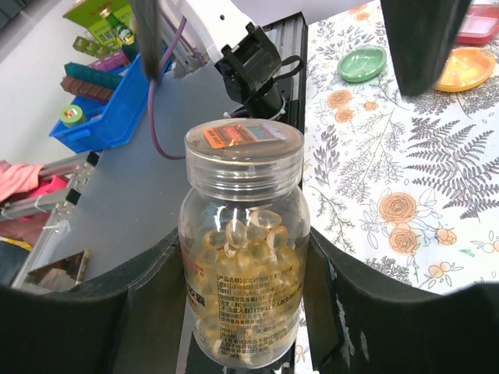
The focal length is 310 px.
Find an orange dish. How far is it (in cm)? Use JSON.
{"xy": [470, 65], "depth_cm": 39.2}
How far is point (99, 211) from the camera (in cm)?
61.1
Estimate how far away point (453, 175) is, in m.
0.336
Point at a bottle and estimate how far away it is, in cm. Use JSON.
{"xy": [245, 218], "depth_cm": 9.8}
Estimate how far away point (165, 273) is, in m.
0.098
